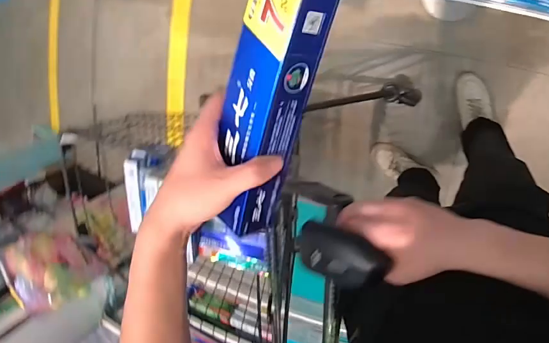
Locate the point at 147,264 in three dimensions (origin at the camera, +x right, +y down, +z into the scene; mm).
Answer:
(-109, 80, 314)

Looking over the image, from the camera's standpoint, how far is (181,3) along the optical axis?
1506mm

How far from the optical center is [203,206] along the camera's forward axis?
12.46 inches

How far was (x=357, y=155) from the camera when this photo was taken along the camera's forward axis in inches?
56.27

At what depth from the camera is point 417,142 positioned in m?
1.28

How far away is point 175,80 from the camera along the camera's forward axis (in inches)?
64.92

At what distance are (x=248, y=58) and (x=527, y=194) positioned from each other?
0.45 m

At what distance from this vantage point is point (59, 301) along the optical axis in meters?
1.29

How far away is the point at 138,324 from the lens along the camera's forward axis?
0.31 metres

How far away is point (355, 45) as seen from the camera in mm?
1323

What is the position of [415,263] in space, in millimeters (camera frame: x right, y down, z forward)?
(129, 91, 350)

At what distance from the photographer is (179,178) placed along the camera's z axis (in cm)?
31.7

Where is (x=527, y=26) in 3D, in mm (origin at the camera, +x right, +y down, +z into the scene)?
(794, -451, 995)
